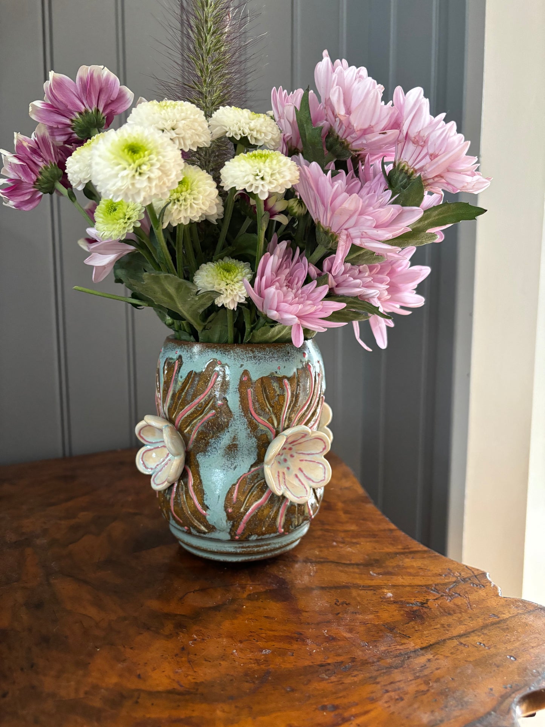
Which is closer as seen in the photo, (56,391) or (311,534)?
(311,534)

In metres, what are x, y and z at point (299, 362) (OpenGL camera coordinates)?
(0.03, 0.00, -0.56)

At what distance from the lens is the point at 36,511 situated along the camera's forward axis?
73cm

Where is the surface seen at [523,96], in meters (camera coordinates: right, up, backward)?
(0.41, 0.44, -0.83)

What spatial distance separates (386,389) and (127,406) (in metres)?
0.55

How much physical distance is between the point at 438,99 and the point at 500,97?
11 centimetres

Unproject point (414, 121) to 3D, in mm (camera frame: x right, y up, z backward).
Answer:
(125, 212, -447)

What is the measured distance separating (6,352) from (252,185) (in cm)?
70

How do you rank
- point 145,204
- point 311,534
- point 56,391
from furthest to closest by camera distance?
point 56,391
point 311,534
point 145,204

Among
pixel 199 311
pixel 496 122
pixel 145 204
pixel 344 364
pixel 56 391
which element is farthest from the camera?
pixel 344 364

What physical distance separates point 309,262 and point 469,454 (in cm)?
55

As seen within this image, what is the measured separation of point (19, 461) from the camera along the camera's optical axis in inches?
38.2

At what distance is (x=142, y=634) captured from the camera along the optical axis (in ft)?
1.54

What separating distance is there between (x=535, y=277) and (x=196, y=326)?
0.64 m

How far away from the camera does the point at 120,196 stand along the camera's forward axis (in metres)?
0.40

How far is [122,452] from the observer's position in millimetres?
994

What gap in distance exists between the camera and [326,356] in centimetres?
116

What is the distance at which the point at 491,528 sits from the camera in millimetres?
912

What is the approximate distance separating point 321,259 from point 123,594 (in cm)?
41

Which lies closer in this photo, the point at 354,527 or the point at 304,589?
the point at 304,589

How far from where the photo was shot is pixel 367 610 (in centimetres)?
51

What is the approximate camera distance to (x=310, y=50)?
106 cm

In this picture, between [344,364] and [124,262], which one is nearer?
[124,262]
